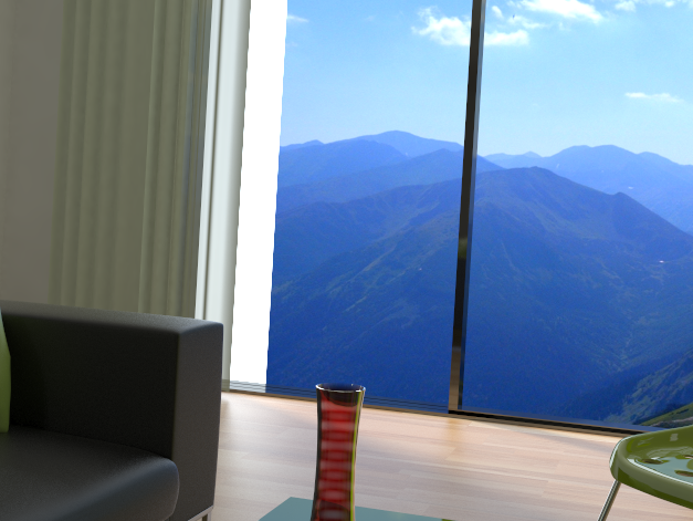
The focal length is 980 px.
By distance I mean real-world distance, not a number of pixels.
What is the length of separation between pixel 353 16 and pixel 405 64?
0.76m

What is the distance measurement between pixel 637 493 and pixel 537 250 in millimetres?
7206

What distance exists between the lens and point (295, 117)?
1042cm

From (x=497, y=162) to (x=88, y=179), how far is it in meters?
6.35

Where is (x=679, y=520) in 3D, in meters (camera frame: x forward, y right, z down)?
(3.08, 1.05, 0.82)

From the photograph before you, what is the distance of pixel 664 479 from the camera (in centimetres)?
200

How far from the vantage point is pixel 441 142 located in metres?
10.6

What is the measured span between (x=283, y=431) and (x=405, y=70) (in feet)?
23.5

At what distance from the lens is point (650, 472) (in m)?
2.03

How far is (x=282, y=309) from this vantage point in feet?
34.5

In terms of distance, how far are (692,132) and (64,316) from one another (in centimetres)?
873

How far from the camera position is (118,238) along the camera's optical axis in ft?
15.8

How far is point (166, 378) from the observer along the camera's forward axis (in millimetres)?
2285

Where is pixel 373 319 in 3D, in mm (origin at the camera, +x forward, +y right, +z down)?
(10704, 292, 636)

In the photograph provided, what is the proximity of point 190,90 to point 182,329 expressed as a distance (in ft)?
8.56

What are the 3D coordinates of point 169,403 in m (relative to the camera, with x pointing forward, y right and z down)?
(2.29, -0.40, 0.33)

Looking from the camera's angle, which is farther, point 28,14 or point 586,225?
point 586,225

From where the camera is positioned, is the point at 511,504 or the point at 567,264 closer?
the point at 511,504

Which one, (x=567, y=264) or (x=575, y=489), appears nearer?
(x=575, y=489)

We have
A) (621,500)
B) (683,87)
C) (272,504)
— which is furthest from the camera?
(683,87)

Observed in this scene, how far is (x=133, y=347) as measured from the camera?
7.57ft

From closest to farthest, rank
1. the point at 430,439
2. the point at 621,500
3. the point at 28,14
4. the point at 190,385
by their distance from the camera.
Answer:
the point at 190,385
the point at 621,500
the point at 430,439
the point at 28,14

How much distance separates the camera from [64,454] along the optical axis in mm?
2136
